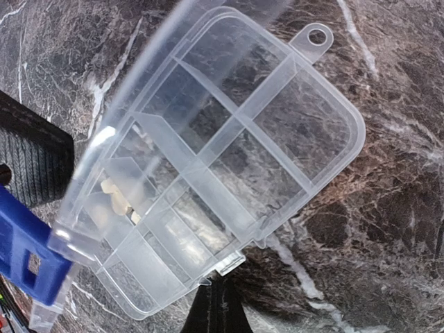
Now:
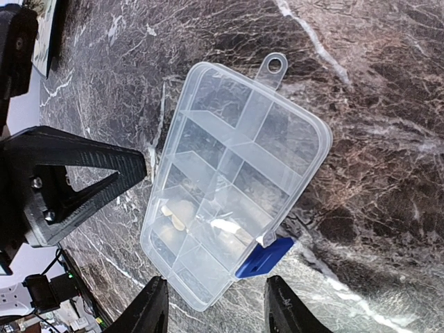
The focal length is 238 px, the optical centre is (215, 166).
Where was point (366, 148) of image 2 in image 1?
[379, 142]
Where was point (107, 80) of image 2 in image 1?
[68, 7]
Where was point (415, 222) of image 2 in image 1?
[409, 230]
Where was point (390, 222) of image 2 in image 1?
[385, 226]
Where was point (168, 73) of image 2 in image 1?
[152, 7]
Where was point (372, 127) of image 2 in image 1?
[389, 122]
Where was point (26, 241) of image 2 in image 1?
out of view
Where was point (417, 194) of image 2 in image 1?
[417, 201]
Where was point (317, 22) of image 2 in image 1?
[354, 3]
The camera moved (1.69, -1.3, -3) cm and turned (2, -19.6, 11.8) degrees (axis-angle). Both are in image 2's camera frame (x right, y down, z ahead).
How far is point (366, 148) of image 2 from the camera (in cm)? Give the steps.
Same point in image 1: (379, 142)
Lens distortion: too large to triangulate
Depth by eye ≈ 7.6 cm
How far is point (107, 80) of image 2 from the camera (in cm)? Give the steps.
Same point in image 1: (68, 7)
Lens distortion: too large to triangulate
Depth by eye ≈ 18.8 cm
